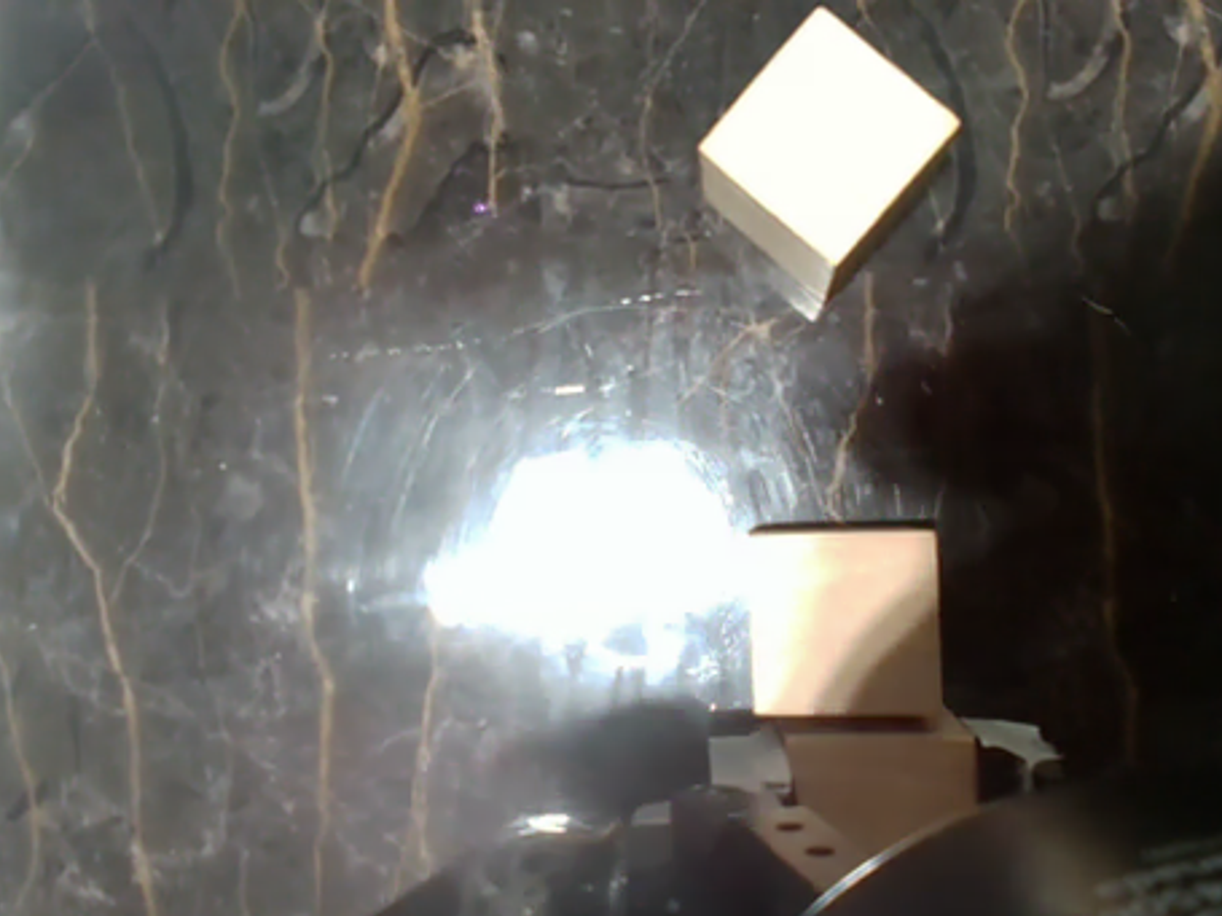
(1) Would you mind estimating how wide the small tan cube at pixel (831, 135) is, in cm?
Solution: 3.1
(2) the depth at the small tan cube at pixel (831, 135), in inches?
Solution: 7.6
